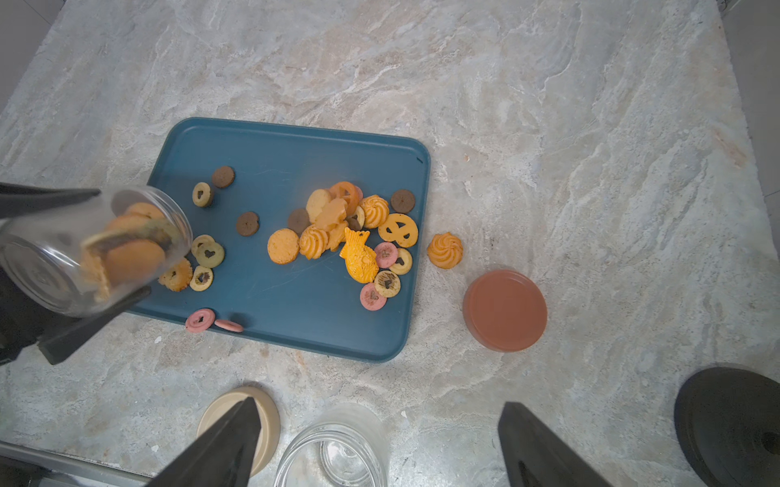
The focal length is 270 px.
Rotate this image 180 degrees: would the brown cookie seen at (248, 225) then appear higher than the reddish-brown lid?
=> No
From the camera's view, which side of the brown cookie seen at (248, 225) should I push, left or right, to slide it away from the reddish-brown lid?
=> Right
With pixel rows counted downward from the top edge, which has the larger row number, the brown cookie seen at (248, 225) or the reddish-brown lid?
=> The reddish-brown lid
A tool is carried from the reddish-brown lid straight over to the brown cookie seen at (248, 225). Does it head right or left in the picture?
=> Left
